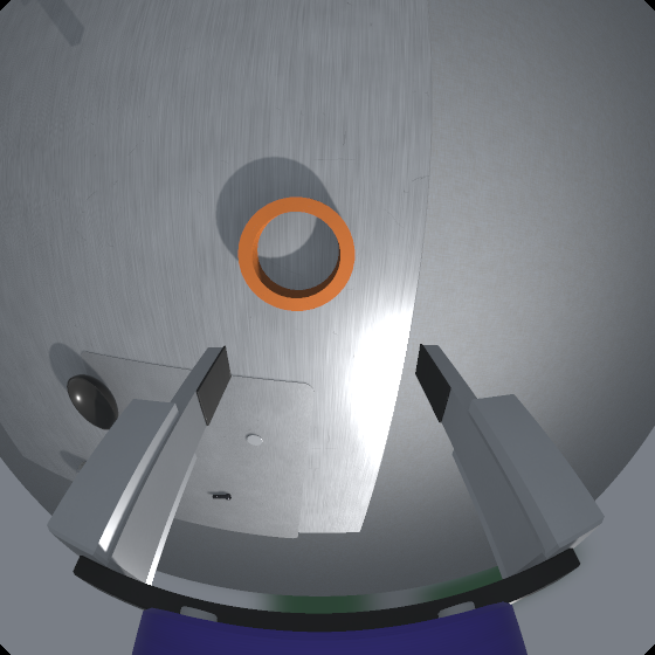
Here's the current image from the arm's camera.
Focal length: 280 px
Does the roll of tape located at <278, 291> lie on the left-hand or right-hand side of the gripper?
Left.
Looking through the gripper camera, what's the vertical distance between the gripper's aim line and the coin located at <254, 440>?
Down by 219 mm.
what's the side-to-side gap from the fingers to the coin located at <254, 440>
Left by 95 mm.
